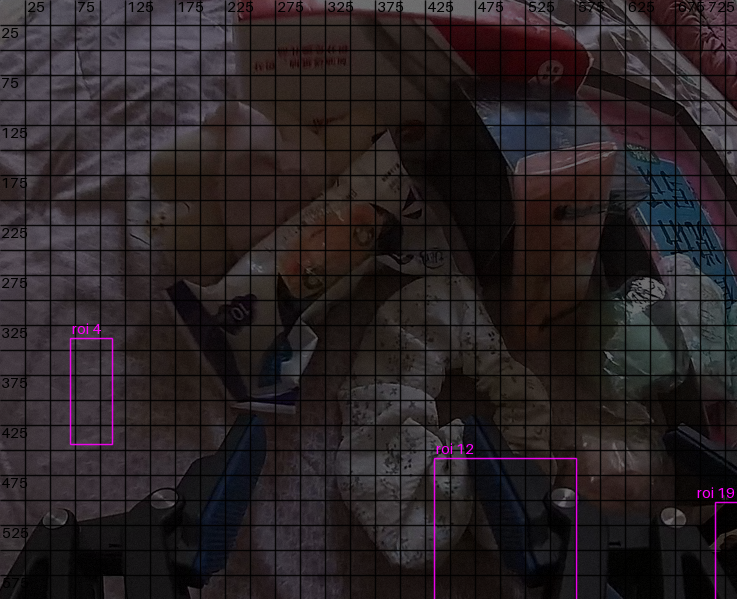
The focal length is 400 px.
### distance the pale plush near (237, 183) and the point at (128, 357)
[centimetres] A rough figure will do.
approx. 8 centimeters

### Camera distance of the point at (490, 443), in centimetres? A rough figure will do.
approx. 10 centimeters

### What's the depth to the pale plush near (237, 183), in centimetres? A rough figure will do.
approx. 12 centimeters

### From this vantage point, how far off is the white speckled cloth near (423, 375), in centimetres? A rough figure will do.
approx. 13 centimeters

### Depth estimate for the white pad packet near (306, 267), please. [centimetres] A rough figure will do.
approx. 13 centimeters

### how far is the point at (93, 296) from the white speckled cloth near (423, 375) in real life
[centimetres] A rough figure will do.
approx. 13 centimeters

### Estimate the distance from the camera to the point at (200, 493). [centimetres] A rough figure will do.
approx. 7 centimeters

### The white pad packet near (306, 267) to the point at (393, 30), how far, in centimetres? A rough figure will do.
approx. 10 centimeters

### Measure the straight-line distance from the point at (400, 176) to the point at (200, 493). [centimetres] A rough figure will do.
approx. 13 centimeters

